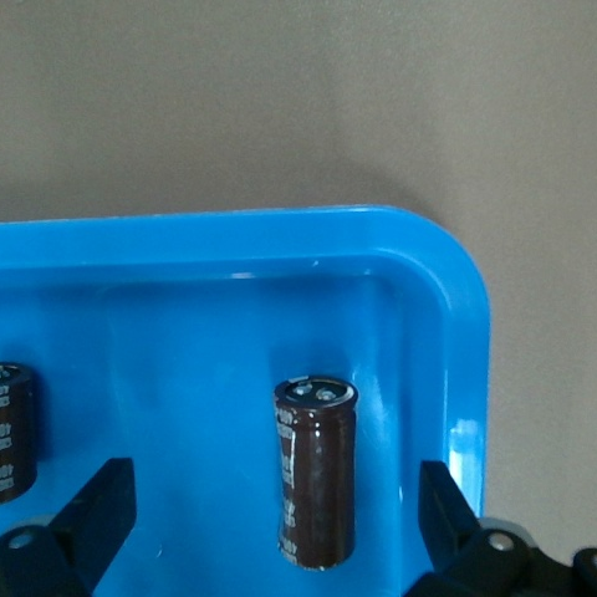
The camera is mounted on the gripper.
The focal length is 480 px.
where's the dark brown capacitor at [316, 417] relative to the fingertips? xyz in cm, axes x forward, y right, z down [-1.0, 1.3, -2.6]
